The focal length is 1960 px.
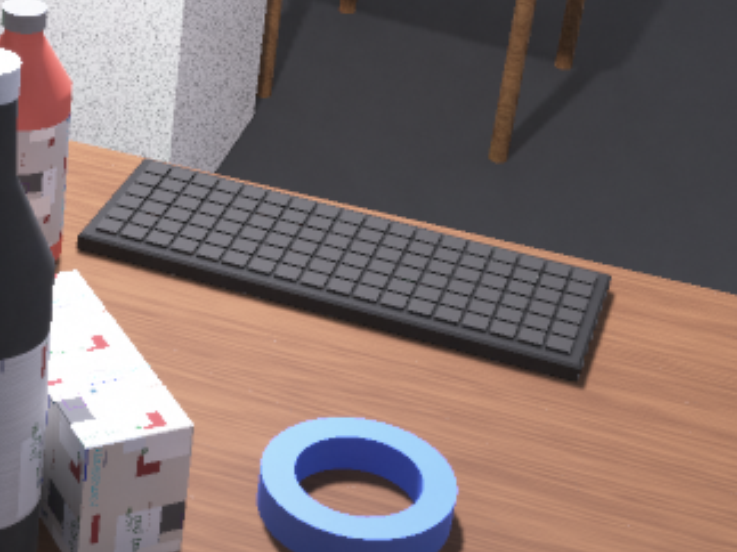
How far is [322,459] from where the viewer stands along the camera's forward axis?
1.194m

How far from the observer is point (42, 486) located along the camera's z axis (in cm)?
111.2

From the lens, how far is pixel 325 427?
47.09 inches

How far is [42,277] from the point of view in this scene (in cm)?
98.7

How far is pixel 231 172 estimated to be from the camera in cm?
279.4

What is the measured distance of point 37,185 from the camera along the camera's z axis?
1311 mm
